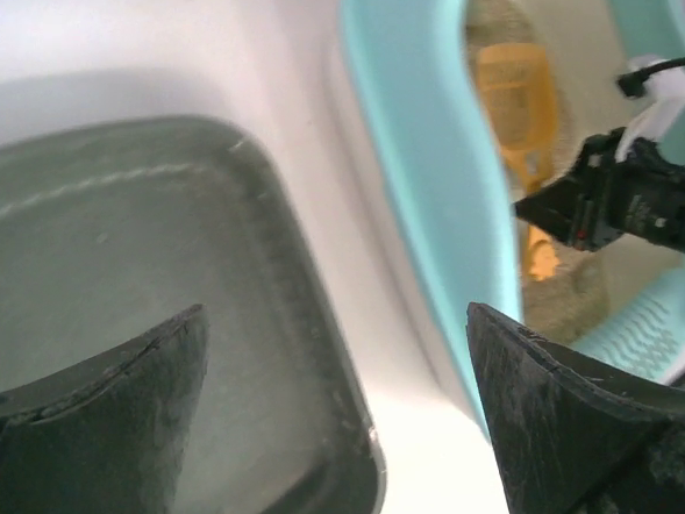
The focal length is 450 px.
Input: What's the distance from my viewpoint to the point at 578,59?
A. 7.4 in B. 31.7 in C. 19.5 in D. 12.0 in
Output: C.
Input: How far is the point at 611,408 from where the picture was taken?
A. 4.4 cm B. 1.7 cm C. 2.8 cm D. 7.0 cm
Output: D.
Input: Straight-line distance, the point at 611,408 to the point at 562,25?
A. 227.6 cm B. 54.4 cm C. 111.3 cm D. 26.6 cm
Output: B.
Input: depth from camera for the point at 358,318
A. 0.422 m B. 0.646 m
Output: A.
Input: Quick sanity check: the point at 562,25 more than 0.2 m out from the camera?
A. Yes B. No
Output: A.
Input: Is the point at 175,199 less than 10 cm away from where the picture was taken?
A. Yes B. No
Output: B.
